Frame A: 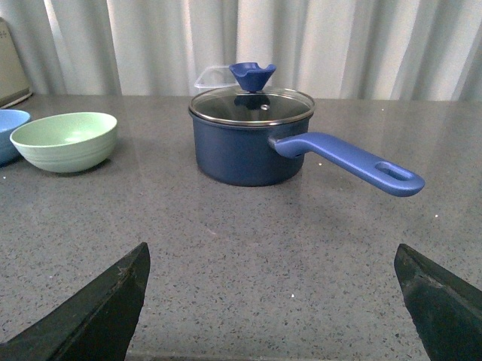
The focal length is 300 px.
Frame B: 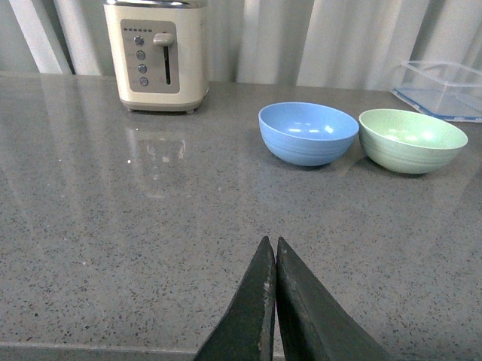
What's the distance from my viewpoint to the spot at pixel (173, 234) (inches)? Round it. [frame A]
It's roughly 12 inches from the lens.

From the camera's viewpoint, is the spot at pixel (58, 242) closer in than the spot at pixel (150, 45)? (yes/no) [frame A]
yes

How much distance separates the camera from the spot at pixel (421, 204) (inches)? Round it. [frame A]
Depth: 14 inches.

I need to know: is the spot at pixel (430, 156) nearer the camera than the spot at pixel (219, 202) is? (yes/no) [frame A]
no

